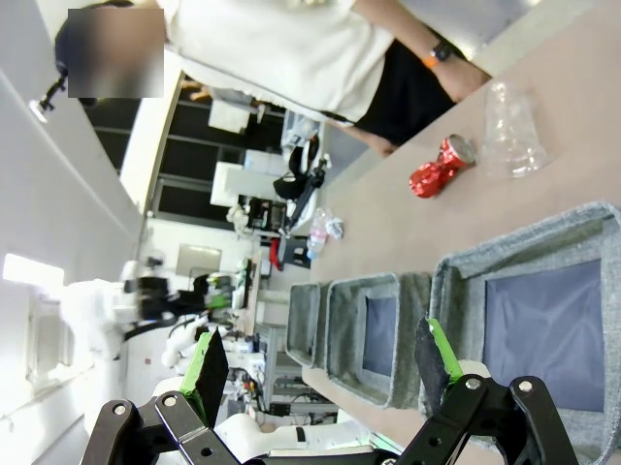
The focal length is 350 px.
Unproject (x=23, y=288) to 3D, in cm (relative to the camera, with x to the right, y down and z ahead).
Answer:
(-206.1, 34.9, 195.6)

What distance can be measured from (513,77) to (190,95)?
5.985m

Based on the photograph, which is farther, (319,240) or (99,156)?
(99,156)

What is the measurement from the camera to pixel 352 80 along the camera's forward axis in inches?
25.91

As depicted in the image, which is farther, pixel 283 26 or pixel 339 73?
pixel 339 73

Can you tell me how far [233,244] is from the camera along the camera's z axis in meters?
5.331

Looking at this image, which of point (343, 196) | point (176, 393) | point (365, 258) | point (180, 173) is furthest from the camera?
point (180, 173)

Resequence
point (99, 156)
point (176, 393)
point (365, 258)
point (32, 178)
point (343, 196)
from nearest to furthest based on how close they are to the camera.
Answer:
point (176, 393) < point (365, 258) < point (343, 196) < point (32, 178) < point (99, 156)

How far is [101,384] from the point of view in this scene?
0.612 meters

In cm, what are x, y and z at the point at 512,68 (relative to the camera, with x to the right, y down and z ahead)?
(29.8, -25.0, 41.1)

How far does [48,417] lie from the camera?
2.123 metres

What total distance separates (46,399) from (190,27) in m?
3.045

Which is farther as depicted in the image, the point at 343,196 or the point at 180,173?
the point at 180,173

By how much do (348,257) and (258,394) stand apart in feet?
6.064

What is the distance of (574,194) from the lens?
0.312 m

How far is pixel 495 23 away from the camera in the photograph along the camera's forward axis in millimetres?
1086

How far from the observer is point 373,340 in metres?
0.718

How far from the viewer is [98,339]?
609 mm

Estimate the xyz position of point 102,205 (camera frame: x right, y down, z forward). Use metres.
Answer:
(-2.282, -0.382, 3.467)

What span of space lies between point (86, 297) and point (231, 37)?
0.585 metres

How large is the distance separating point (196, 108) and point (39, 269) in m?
4.185

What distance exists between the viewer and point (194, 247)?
5.237 metres

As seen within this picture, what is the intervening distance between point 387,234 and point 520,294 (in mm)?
390
